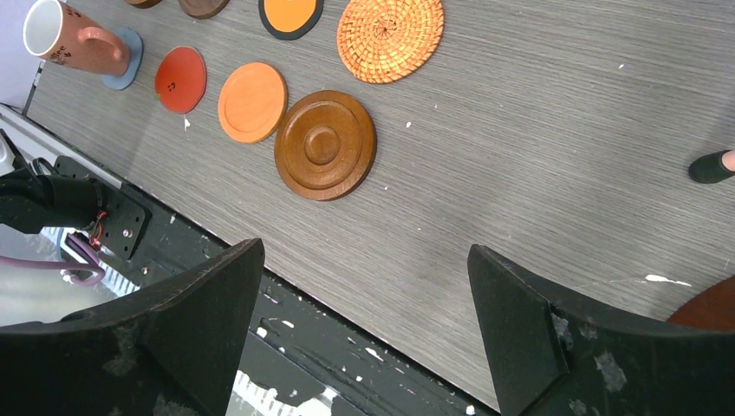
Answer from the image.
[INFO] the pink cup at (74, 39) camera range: 41.7 centimeters.
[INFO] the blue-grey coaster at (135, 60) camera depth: 48.7 centimeters.
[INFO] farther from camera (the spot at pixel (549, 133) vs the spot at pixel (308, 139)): The spot at pixel (308, 139).
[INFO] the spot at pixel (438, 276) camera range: 32.8 centimeters.
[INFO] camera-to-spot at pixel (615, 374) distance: 6.1 centimeters.
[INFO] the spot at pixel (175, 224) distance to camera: 44.3 centimeters.
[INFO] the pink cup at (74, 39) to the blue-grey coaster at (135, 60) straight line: 7.5 centimeters.
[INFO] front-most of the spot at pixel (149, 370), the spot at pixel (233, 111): The spot at pixel (149, 370).
